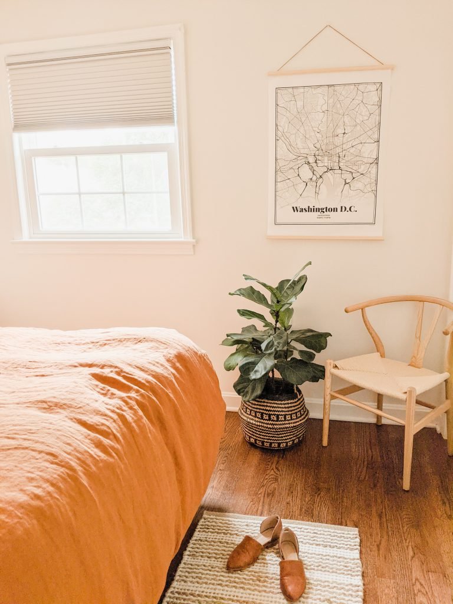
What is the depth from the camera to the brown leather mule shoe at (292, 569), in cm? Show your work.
Edge pixels: (290, 529), (293, 602)
Real size parallel to the image plane ≈ 24.2 cm
Apparent size = sqrt((293 - 290)^2 + (602 - 529)^2) = 73 px
Focal length ≈ 470 px
Depth = focal length * real size / apparent size = 470 * 24.2 / 73 = 155.8 cm
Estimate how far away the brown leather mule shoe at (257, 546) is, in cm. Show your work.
Edge pixels: (227, 570), (281, 520)
Real size parallel to the image plane ≈ 25.8 cm
Apparent size = sqrt((281 - 227)^2 + (570 - 520)^2) = 74 px
Depth = focal length * real size / apparent size = 470 * 25.8 / 74 = 163.9 cm
